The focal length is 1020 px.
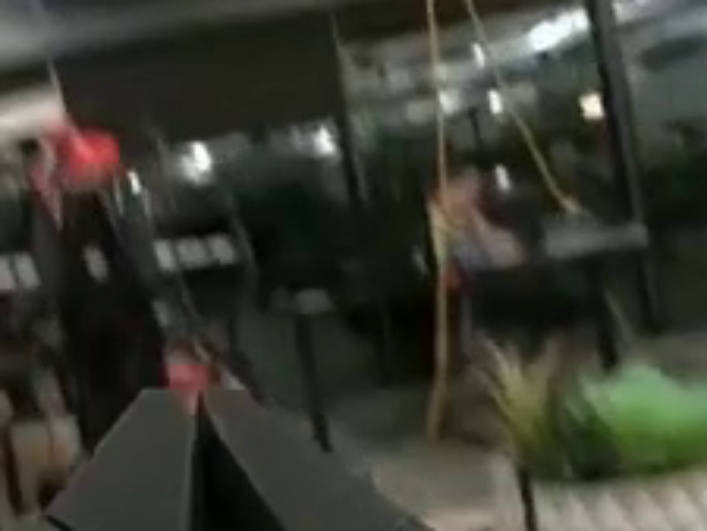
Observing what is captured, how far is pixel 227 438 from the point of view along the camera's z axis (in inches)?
3.58

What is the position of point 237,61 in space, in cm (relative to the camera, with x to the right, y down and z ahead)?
(-54.0, -92.8, 468.3)

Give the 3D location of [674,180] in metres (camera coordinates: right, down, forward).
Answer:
(1.408, -0.387, 5.162)

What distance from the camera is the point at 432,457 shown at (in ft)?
14.405

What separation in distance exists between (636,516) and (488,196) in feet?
14.722

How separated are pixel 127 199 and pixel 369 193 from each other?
4.264 metres

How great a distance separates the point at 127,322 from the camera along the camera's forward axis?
60.8 centimetres

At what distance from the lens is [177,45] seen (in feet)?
15.134

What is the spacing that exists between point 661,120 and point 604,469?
188.19 inches

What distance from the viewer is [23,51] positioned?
14.592ft

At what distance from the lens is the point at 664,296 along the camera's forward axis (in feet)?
17.085

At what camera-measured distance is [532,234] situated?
5053 mm

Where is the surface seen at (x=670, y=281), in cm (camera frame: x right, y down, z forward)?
(140.9, 7.5, 520.6)

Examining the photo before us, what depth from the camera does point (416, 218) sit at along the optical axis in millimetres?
4935

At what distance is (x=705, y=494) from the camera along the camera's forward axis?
566mm
